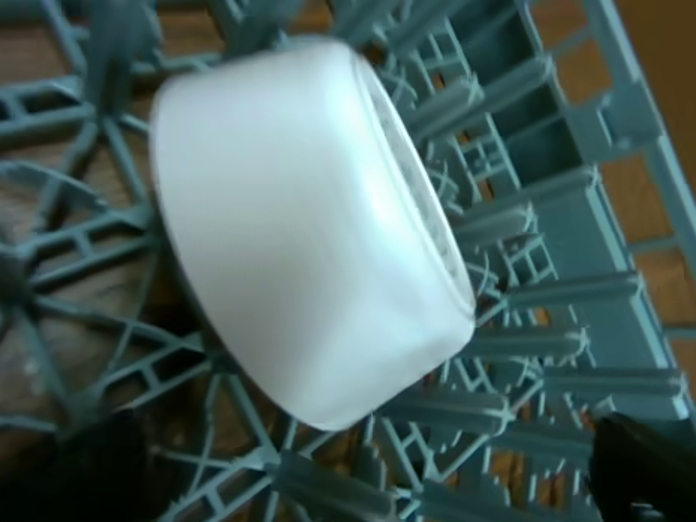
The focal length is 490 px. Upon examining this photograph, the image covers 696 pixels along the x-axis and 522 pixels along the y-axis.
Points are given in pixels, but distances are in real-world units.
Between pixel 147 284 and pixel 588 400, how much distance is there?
0.782 feet

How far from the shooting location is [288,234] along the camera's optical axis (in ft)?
0.340

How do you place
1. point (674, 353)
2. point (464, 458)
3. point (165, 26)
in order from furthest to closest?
point (674, 353) > point (464, 458) > point (165, 26)

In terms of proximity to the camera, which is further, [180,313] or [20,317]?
[180,313]

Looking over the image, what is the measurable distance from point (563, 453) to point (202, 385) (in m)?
0.157

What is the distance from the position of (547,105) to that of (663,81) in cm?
20.1

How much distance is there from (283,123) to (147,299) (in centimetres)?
10.5

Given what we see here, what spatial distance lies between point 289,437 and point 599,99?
223 mm

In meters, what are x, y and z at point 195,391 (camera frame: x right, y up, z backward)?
(-0.057, -0.048, -0.183)

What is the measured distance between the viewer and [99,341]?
171mm

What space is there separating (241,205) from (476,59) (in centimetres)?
23.5

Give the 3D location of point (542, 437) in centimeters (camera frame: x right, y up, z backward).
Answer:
(8.9, -8.1, -21.8)

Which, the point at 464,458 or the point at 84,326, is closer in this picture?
the point at 84,326

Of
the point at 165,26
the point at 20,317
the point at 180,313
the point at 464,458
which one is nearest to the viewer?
the point at 20,317

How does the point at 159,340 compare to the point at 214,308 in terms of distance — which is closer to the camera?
the point at 214,308

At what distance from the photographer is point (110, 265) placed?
176mm

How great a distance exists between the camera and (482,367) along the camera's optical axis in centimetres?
25.0

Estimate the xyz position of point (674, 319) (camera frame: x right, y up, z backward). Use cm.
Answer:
(27.0, -4.8, -38.7)

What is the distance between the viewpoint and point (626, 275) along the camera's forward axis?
0.712 ft

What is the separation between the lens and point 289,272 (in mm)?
104

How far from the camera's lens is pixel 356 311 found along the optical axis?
0.355 feet

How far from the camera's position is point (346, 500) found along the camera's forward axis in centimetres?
14.3

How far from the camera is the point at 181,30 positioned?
0.700ft
